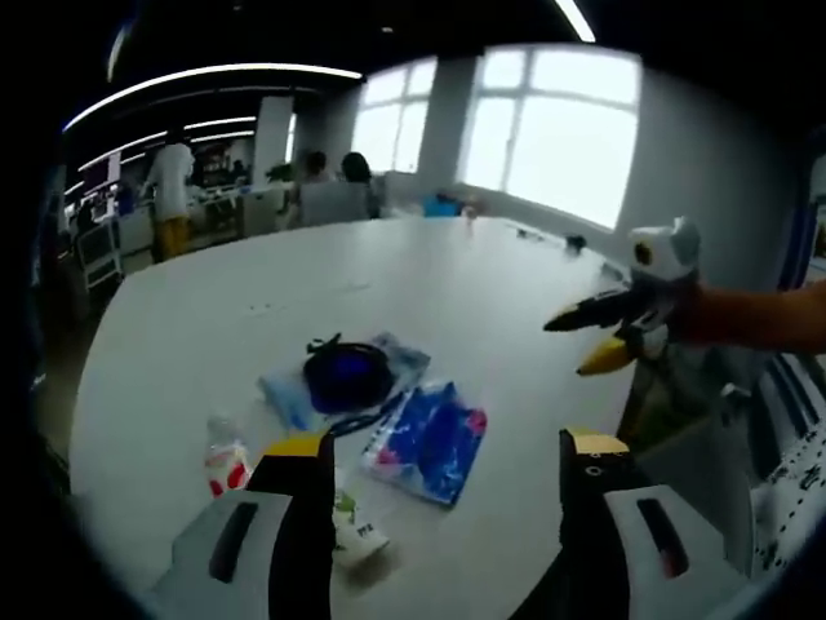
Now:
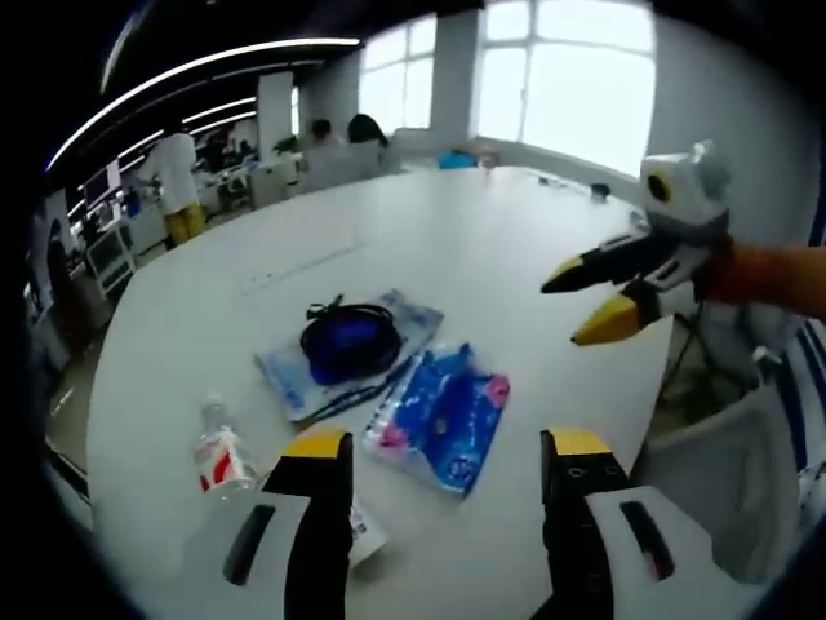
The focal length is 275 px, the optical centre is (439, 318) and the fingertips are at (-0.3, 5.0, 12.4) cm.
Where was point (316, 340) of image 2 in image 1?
[317, 372]
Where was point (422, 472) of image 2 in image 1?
[414, 486]
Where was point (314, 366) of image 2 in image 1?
[315, 395]
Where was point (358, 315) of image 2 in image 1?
[354, 353]
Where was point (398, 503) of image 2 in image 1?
[393, 511]
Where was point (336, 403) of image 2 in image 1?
[336, 428]
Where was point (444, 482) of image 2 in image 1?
[434, 494]
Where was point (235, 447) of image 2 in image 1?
[246, 458]
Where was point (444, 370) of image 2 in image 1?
[431, 404]
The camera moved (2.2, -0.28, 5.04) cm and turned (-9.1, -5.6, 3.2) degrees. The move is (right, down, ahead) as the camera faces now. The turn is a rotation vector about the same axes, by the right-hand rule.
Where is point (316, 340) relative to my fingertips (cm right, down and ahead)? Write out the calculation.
In image 1: (317, 372)
Lens distortion: small
Without the rotation = (317, 372) rotated by (9.1, 5.6, -3.2) degrees = (352, 332)
Parallax in x = 352 - 316 = 36 px
Pixels from centre = 352 - 439 = -87 px
Depth = (focal length * move right - pixels from centre * move ahead) / parallax = (275 * 2.2 - (-87) * 5.04) / 36 = (605 - (-438.48)) / 36 = 1043.48 / 36 = 29.0 cm
Right of the camera ≈ -14.0 cm
Down from the camera ≈ 2.5 cm
From the fingertips = (right, down, depth) - fingertips = (-14.0, 2.5, 29.0) - (-0.3, 5.0, 12.4) = (-13.7, -2.5, 16.6) cm
Between the fingers? no
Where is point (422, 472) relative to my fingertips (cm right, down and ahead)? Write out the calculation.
In image 1: (414, 486)
Lens distortion: too large to triangulate
Estimated depth ≈ 19.6 cm
Right of the camera ≈ -1.4 cm
Down from the camera ≈ 12.4 cm
From the fingertips = (right, down, depth) - fingertips = (-1.4, 12.4, 19.6) - (-0.3, 5.0, 12.4) = (-1.1, 7.4, 7.2) cm
Between the fingers? no
